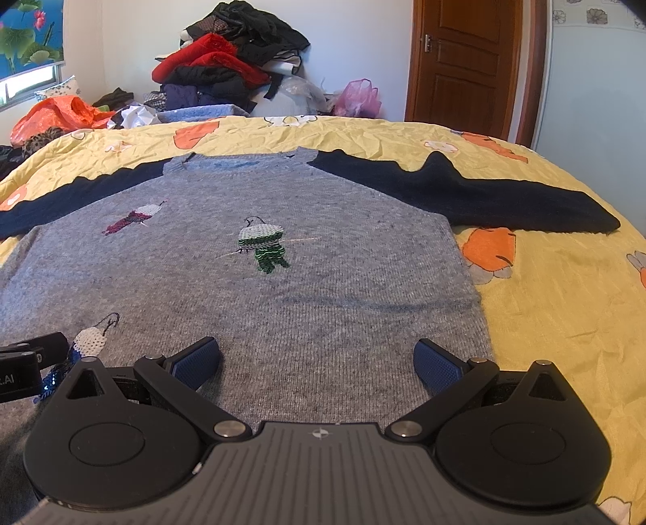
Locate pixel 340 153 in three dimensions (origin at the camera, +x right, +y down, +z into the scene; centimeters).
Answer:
(2.9, -15.5, 37.7)

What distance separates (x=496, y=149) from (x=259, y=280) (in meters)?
0.546

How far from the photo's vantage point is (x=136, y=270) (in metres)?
0.191

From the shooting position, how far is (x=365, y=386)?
13.0cm

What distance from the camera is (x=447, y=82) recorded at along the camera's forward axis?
1.776m

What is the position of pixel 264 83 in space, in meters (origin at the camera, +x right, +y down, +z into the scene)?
(-0.332, -1.134, 1.556)

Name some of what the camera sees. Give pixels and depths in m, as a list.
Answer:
- grey knit sweater (283, 291): 0.178 m
- yellow floral quilt (565, 323): 0.152 m
- wooden door (468, 61): 1.640 m
- pink bag (359, 97): 1.717 m

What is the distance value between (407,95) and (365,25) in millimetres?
639

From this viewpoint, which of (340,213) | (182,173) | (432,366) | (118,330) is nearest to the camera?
(432,366)

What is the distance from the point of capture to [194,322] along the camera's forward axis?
0.157 meters

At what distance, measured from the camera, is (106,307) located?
16.1 centimetres

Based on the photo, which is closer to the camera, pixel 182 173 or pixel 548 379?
pixel 548 379

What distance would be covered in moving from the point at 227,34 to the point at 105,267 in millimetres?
1799

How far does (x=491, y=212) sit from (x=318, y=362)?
228 millimetres

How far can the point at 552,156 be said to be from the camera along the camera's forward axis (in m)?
0.891

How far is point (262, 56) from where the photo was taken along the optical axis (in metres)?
1.437

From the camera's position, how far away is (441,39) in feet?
5.135

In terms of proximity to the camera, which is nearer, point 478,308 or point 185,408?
point 185,408
